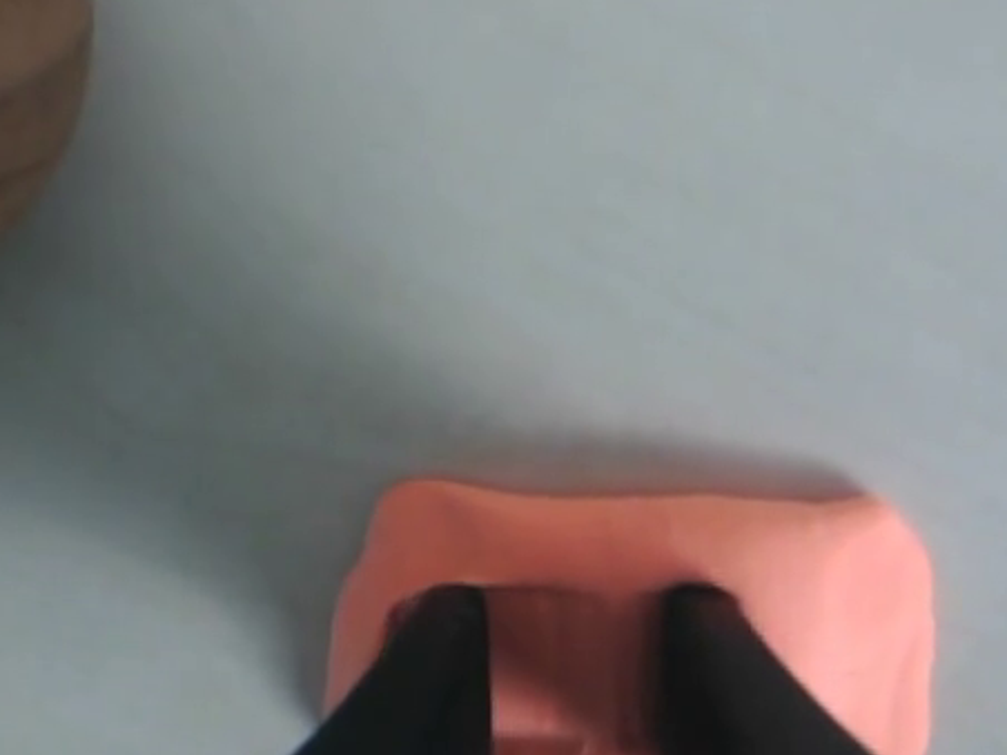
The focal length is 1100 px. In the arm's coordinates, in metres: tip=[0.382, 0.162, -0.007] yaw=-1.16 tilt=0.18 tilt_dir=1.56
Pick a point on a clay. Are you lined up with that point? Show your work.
Clay: pixel (816, 582)
Spot straight below the gripper: (581, 667)
Offset right in the image ≈ 0.024 m
Offset up in the image ≈ 0.012 m
Image right, in the arm's axes = (cos(yaw), sin(yaw)) = (cos(-1.16), sin(-1.16)) = (0.399, -0.917)
Image up, in the arm's axes = (-sin(yaw), cos(yaw)) = (0.917, 0.399)
Move = offset right × image right + offset up × image up = 0.024 × (0.399, -0.917) + 0.012 × (0.917, 0.399) = (0.021, -0.017) m
Target = tip + move = (0.382, 0.162) + (0.021, -0.017) = (0.403, 0.145) m
Length of the move = √(0.021² + (-0.017)²) = 0.027 m
Lined up (within 0.02 m)? 0.027 ≥ 0.02, so no
